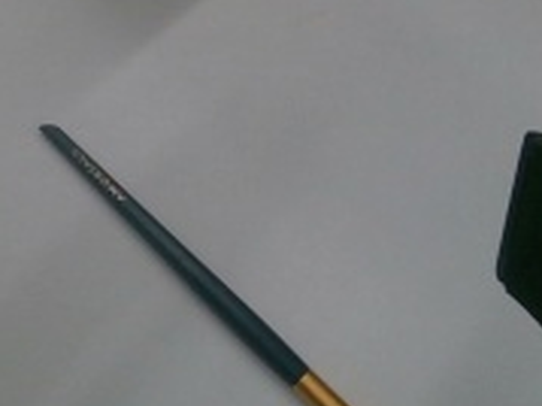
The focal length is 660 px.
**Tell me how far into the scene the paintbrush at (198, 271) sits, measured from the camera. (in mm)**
Looks like 199 mm.

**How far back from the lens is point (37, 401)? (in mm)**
I'd estimate 176 mm.

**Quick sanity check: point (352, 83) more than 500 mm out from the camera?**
Nope.

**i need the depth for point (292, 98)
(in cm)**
Somewhere near 23 cm.

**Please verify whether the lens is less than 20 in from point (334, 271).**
Yep.

